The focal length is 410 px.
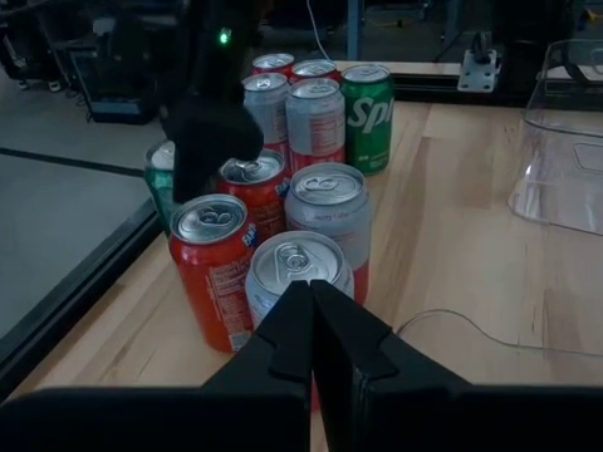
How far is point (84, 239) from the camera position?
1.842 metres

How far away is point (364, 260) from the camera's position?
1.057ft

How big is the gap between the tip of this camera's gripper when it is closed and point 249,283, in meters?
0.132

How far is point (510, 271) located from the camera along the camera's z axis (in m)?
0.386

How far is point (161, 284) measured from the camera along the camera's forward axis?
0.401m

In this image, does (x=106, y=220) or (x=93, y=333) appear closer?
(x=93, y=333)

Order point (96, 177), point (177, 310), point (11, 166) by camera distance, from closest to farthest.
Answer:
point (177, 310) < point (96, 177) < point (11, 166)

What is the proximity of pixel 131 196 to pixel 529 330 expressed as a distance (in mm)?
2080

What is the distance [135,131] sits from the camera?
273.0cm

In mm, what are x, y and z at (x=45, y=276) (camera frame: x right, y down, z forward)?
(-1106, 220, 1660)

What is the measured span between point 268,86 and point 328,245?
0.916 feet

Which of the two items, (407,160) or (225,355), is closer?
(225,355)

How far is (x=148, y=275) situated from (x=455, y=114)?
0.502m

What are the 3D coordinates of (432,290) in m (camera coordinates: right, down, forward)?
(0.117, 0.058, 0.376)

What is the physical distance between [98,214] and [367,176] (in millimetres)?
1845

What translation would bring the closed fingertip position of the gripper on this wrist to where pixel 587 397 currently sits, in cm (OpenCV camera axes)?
(2.4, -0.5, -7.4)

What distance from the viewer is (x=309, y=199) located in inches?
11.47

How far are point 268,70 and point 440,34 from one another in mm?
3388

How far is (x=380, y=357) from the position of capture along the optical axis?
0.066m

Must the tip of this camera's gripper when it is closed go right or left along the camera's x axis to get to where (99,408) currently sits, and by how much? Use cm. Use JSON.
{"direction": "left", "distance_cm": 1.8}

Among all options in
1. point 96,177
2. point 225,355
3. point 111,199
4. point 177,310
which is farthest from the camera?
point 96,177

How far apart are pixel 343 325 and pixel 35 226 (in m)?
2.318

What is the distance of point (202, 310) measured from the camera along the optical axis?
11.74 inches

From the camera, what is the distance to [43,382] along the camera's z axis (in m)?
0.321

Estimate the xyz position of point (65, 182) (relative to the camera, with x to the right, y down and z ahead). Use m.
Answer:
(-1.380, -0.255, 2.266)

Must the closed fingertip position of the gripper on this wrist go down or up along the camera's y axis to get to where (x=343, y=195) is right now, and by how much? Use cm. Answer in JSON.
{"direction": "up", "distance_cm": 4.2}

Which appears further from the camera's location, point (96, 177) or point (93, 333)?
point (96, 177)
